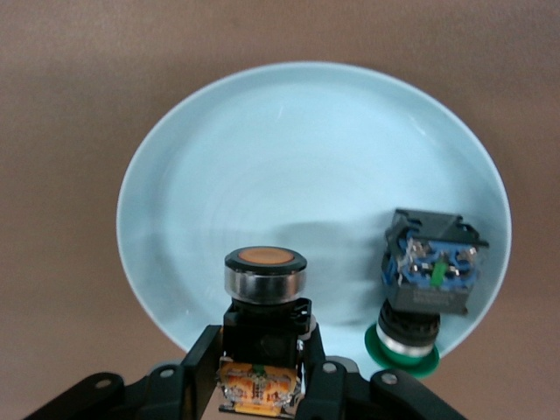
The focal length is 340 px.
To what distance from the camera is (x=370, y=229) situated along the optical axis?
16.9cm

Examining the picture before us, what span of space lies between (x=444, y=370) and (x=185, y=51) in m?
0.23

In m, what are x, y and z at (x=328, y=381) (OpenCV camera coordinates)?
(0.015, 0.054, 0.110)

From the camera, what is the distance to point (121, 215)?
6.32 inches

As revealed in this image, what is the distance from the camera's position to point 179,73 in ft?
0.48

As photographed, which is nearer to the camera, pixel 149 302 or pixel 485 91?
pixel 485 91

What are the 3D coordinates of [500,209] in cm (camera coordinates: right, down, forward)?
(9.2, -0.2, 14.3)

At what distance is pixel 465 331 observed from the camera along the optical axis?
0.563ft

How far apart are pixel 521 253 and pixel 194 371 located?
0.538 ft

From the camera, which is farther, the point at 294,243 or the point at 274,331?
the point at 294,243

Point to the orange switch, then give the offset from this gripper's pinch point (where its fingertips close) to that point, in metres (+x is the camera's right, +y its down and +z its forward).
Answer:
[262,301], offset (0.002, -0.028, -0.032)

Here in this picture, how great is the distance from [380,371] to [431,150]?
9.2cm

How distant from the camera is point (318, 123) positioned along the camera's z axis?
14.7 cm

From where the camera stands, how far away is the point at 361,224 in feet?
0.55

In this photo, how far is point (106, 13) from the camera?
0.14 meters

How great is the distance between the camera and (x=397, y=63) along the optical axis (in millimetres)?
136

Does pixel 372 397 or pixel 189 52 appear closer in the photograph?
pixel 372 397

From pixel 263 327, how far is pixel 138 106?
11.3 cm
